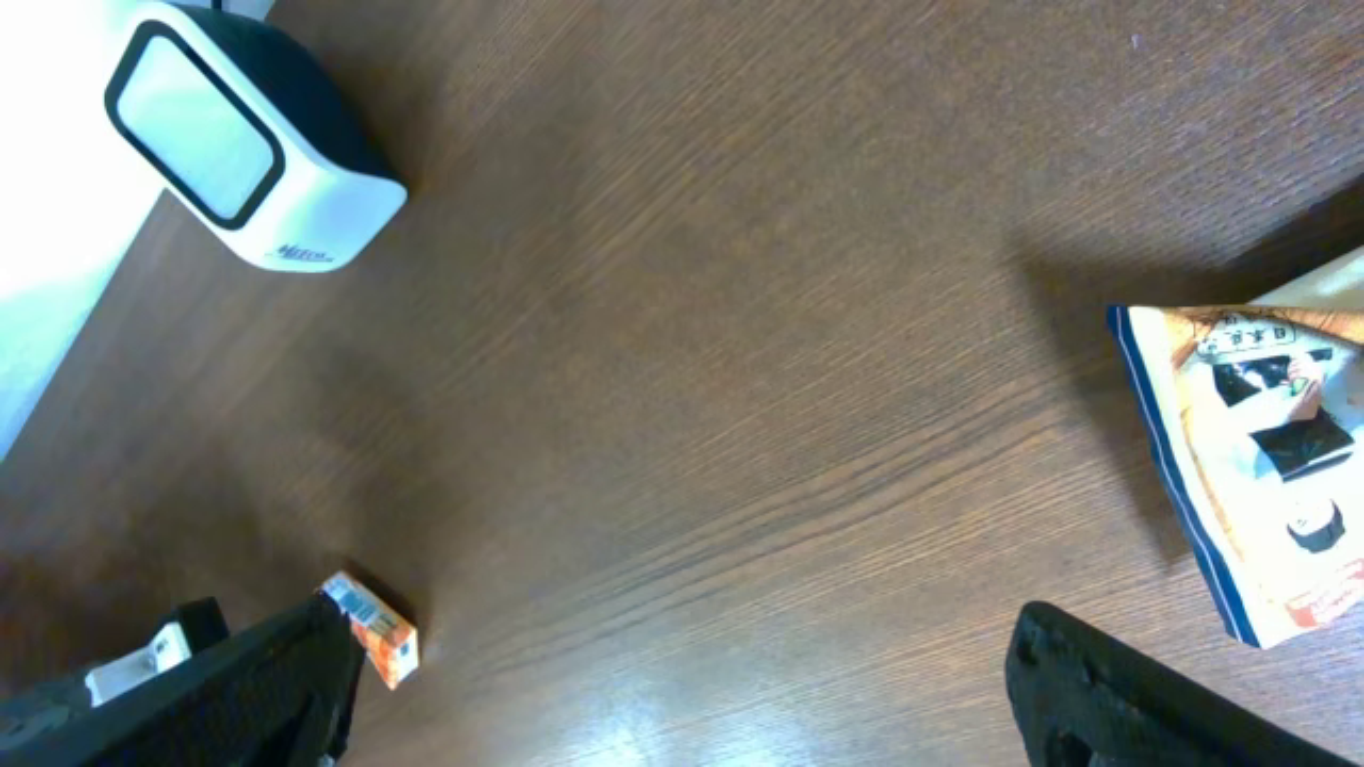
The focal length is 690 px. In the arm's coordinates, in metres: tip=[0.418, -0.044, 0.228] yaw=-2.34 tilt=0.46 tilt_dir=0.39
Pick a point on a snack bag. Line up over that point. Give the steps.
Snack bag: at (1247, 371)
Where the gripper would land: (899, 343)
Error right in the picture ≈ 0.110 m
Error up in the picture ≈ 0.009 m (measured in the arm's xy plane; from this camera angle, the point appears below the landing spot)
Picture right, in the arm's axes = (cos(yaw), sin(yaw)) = (cos(-2.34), sin(-2.34)) = (-0.696, -0.718)
Picture up, in the arm's axes = (-sin(yaw), cos(yaw)) = (0.718, -0.696)
Move = error right × picture right + error up × picture up = 0.110 × (-0.696, -0.718) + 0.009 × (0.718, -0.696) = (-0.070, -0.085) m
New position = tip + move = (0.418, -0.044) + (-0.070, -0.085) = (0.348, -0.129) m
Length of the move = √((-0.070)² + (-0.085)²) = 0.110 m
Lined up before the move (within 0.02 m)? 0.110 ≥ 0.02, so no
